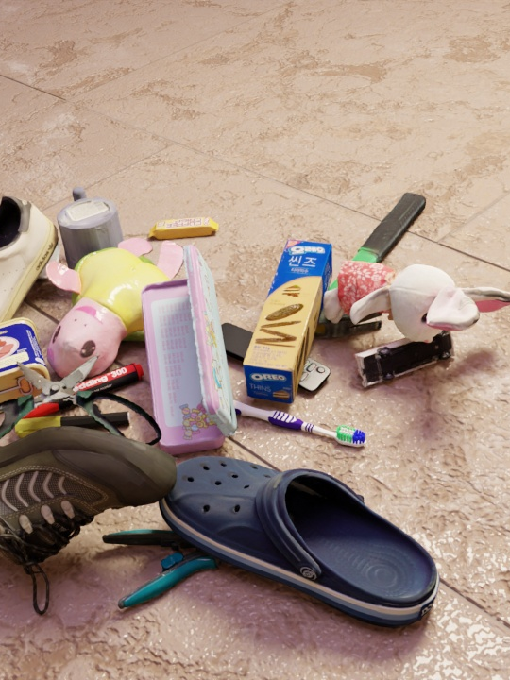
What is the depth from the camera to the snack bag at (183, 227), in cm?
122.7
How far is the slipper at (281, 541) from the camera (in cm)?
74.5
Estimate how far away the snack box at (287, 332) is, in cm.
96.6
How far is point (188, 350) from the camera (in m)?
0.867
